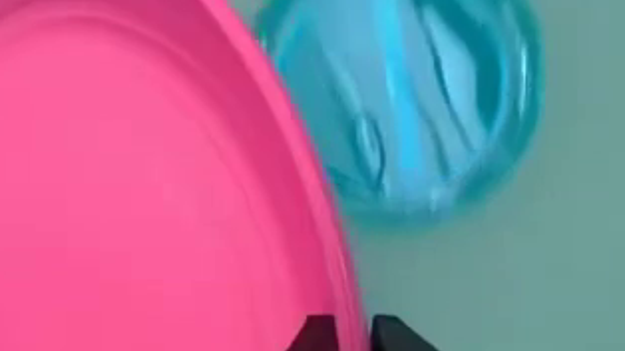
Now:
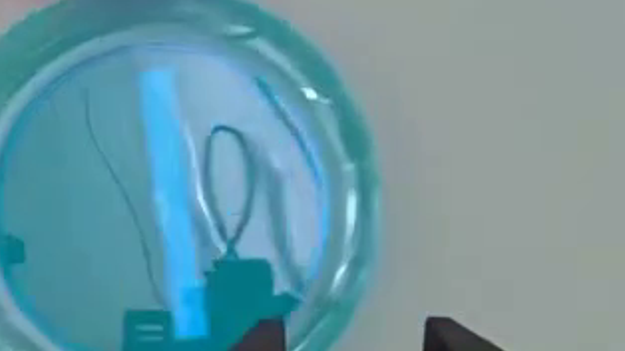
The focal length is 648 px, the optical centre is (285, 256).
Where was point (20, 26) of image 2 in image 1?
out of view
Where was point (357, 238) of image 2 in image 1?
[530, 101]
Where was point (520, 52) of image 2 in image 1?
out of view
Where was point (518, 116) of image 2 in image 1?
out of view
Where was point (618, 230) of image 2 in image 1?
out of view
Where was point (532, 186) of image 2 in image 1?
out of view
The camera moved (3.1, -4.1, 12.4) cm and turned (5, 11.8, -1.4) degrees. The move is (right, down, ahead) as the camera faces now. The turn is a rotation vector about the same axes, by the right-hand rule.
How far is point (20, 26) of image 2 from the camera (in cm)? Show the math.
In image 1: out of view, so can't triangulate
Estimated depth ≈ 24.1 cm
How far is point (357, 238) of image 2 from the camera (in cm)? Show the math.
In image 1: (530, 101)
Lens distortion: small
Corrected for the turn = (530, 101) rotated by (-5, -11.8, 1.4) degrees = (387, 170)
Disparity in y = 170 − 238 = -68 px
Pixels from centre = 170 − 256 = -86 px
Depth = (focal length × move down − pixels from centre × move ahead) / disparity = (648 × (-4.1) − (-86) × 12.4) / (-68) = (-2656.8 − (-1066.4)) / (-68) = -1590.4 / (-68) = 23.4 cm
